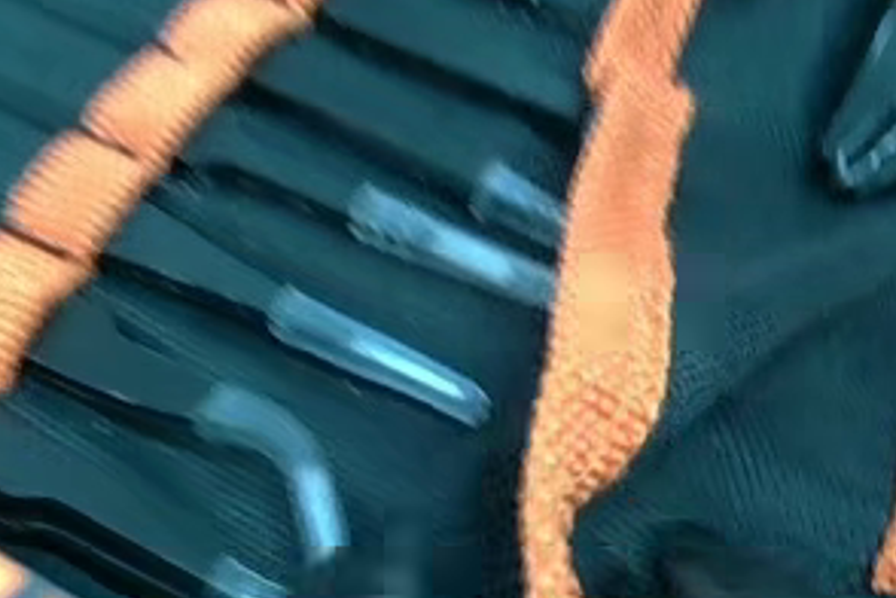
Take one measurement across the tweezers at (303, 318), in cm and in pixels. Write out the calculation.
Actual size ~ 4.3 cm
Edge pixels: (124, 229), (489, 412)
Size in the image = sqrt((489 - 124)**2 + (412 - 229)**2) = 408 px
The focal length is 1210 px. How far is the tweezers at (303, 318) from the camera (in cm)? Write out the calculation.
Depth = focal length * actual size / size in the image = 1210 * 4.3 / 408 = 12.8 cm
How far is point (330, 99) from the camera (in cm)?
14.0
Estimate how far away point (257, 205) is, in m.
0.13
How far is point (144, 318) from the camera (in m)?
0.12
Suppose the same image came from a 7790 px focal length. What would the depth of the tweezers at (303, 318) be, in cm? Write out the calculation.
Depth = focal length * actual size / size in the image = 7790 * 4.3 / 408 = 82.1 cm
